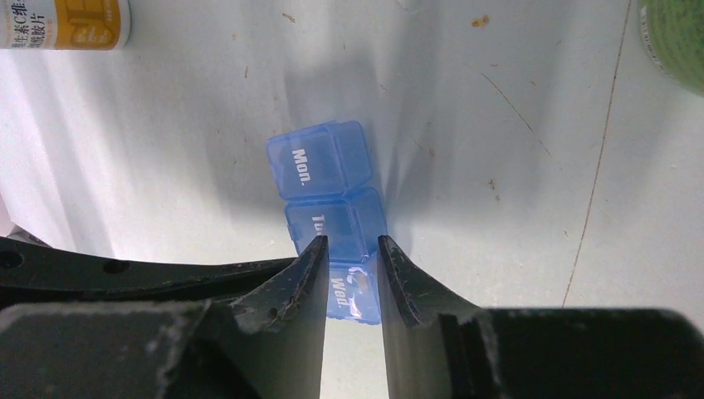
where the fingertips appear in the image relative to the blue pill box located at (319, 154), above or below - Below.
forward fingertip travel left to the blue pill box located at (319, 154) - 0.9 inches.
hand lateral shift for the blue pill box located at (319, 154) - Left: 0.5 inches.
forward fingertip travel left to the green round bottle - 0.4 inches.
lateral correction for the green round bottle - Right.
